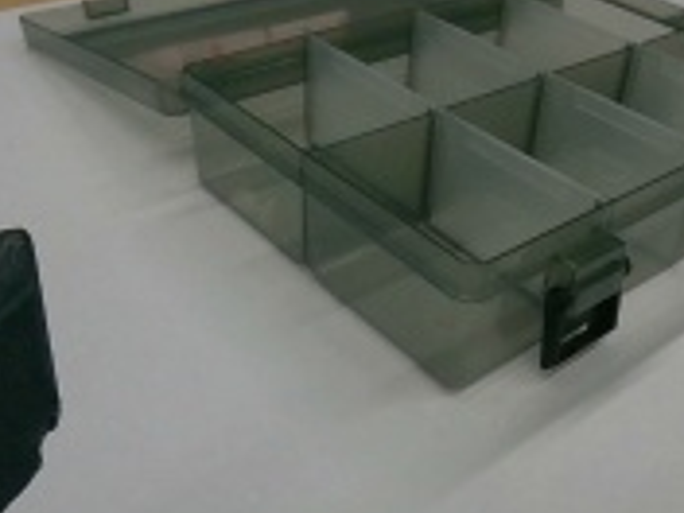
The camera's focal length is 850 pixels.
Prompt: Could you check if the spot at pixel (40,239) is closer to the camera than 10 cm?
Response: No

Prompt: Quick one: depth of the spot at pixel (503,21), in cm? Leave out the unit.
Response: 33.6

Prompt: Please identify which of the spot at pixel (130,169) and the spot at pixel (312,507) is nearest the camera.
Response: spot at pixel (312,507)

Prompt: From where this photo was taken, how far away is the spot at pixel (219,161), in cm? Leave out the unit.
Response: 27.4

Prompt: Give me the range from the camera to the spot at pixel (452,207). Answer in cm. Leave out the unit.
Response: 25.2

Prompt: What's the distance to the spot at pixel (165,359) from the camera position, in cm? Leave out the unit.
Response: 22.2

